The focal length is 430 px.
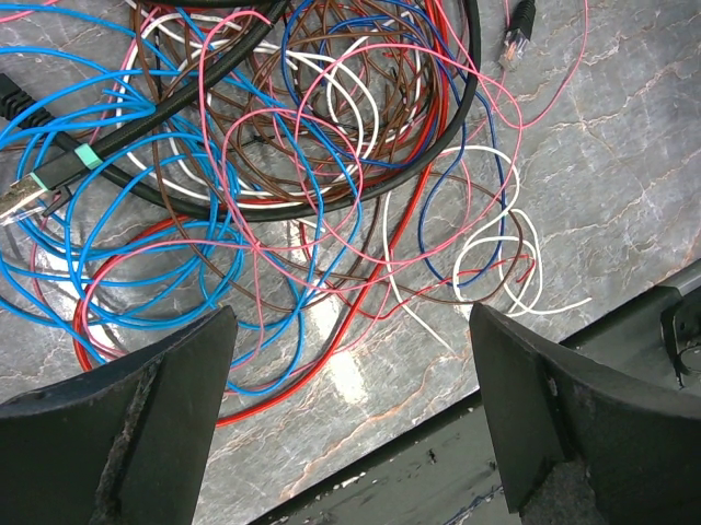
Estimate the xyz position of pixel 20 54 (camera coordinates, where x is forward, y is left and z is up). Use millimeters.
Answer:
(168, 133, 83)

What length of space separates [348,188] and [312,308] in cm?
6.5

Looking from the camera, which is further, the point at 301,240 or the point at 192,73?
the point at 301,240

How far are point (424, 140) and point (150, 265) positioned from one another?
0.501 ft

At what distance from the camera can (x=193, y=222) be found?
18.4cm

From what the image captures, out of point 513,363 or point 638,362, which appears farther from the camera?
point 638,362

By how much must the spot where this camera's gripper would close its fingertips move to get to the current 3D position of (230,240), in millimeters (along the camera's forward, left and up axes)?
(48, 56, 30)

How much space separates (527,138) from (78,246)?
25.5cm

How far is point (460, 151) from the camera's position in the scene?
234mm

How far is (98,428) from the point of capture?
0.232 ft

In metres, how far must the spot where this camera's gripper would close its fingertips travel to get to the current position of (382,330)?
0.097

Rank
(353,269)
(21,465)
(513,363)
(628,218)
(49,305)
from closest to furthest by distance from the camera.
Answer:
(21,465)
(513,363)
(49,305)
(353,269)
(628,218)

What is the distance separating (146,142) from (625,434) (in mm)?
183

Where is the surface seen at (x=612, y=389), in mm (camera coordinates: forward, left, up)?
(77, -46, -23)

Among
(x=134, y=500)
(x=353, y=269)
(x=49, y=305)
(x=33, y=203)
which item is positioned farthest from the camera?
(x=353, y=269)

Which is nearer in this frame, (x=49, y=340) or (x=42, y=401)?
(x=42, y=401)

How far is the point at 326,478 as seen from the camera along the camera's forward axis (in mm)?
239

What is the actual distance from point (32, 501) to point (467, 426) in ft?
0.825

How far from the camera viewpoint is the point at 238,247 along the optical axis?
0.187 meters

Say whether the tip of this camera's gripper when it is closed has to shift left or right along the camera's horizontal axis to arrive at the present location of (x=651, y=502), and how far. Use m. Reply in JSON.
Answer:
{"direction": "right", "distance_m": 0.045}

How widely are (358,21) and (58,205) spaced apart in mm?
157

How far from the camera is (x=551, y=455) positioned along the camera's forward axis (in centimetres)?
8.9

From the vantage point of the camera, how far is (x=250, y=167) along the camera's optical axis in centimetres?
19.7

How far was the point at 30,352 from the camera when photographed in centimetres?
17.8

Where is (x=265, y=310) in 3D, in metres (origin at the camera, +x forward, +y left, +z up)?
(0.215, 0.046, -0.023)

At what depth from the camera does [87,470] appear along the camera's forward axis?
0.068 m

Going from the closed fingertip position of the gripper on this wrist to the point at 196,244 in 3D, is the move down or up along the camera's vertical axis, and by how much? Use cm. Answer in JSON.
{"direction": "up", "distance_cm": 2.7}
